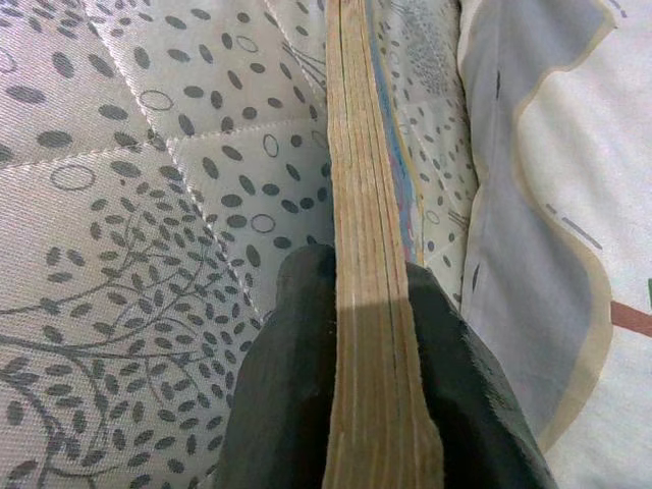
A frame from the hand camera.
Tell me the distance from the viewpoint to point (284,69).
Close to 0.167 m.

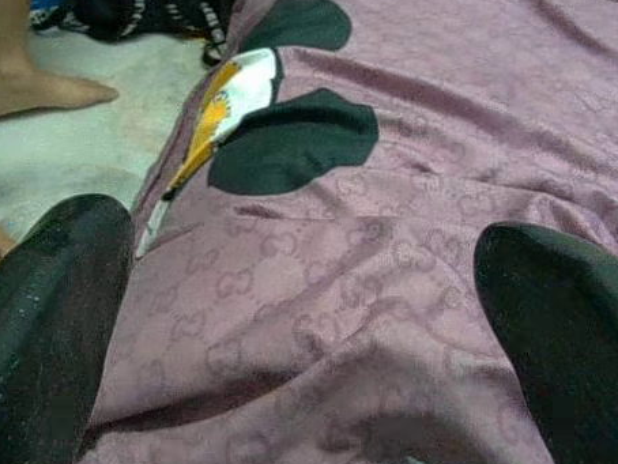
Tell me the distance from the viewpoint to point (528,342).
Close to 0.090 m.

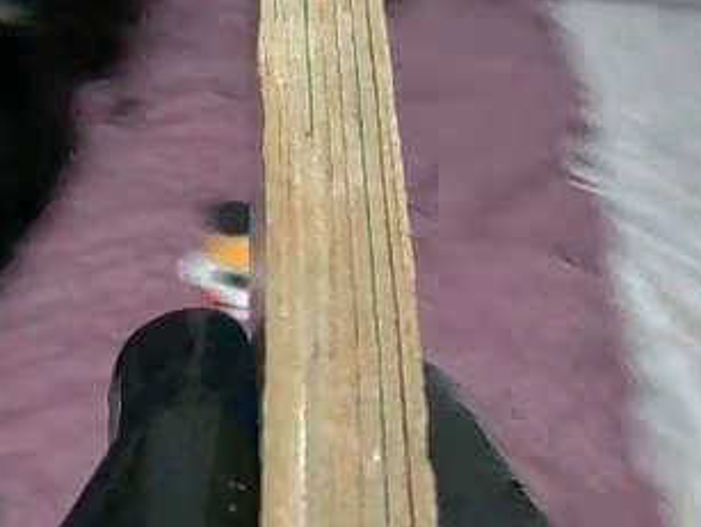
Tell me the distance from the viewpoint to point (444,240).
Close to 0.692 m.

